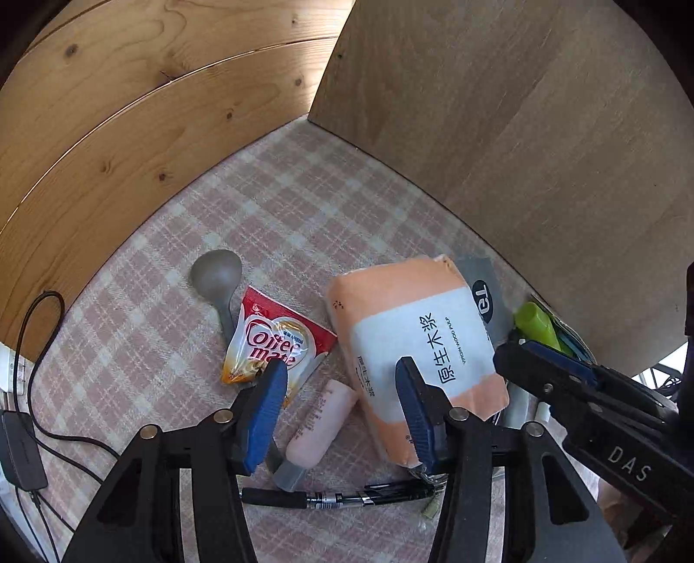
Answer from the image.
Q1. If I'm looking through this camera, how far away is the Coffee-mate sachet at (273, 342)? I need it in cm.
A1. 15.0 cm.

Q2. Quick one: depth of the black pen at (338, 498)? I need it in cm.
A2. 12.3 cm.

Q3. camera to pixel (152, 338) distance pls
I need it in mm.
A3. 138 mm.

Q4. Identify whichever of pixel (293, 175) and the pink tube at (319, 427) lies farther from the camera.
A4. Pixel (293, 175).

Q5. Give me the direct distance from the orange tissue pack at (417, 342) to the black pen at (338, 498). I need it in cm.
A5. 10.4 cm.

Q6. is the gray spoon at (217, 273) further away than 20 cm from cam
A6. No.

